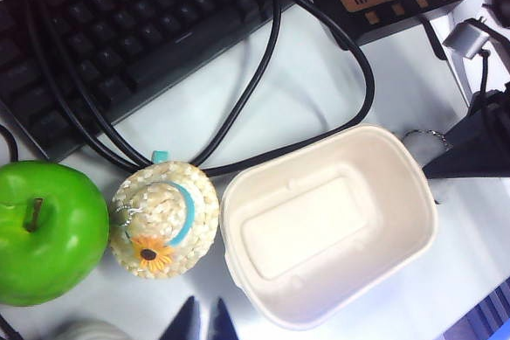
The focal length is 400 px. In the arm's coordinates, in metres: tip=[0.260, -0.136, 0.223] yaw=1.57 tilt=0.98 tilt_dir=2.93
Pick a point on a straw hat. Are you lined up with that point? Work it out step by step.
Straw hat: at (165, 204)
Spot straight below the gripper: (137, 319)
Offset right in the image ≈ 0.003 m
Offset up in the image ≈ 0.060 m
Image right, in the arm's axes = (cos(yaw), sin(yaw)) = (cos(1.57), sin(1.57)) = (0.001, 1.000)
Image up, in the arm's axes = (-sin(yaw), cos(yaw)) = (-1.000, 0.001)
Move = offset right · image right + offset up · image up = 0.003 · (0.001, 1.000) + 0.060 · (-1.000, 0.001) = (-0.060, 0.003) m
Target = tip + move = (0.260, -0.136) + (-0.060, 0.003) = (0.200, -0.133) m
Distance to move = √((-0.060)² + 0.003²) = 0.060 m
Lined up (within 0.02 m)? 0.060 ≥ 0.02, so no
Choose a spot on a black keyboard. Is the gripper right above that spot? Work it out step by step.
Black keyboard: at (146, 8)
Spot straight below the gripper: (137, 319)
Offset right in the image ≈ -0.027 m (measured in the arm's xy plane; from this camera angle, the point appears right of the landing spot)
Offset up in the image ≈ 0.217 m
Image right, in the arm's axes = (cos(yaw), sin(yaw)) = (cos(1.57), sin(1.57)) = (0.001, 1.000)
Image up, in the arm's axes = (-sin(yaw), cos(yaw)) = (-1.000, 0.001)
Move = offset right · image right + offset up · image up = -0.027 · (0.001, 1.000) + 0.217 · (-1.000, 0.001) = (-0.217, -0.027) m
Target = tip + move = (0.260, -0.136) + (-0.217, -0.027) = (0.043, -0.163) m
Distance to move = √((-0.217)² + (-0.027)²) = 0.219 m
Lined up (within 0.02 m)? 0.219 ≥ 0.02, so no
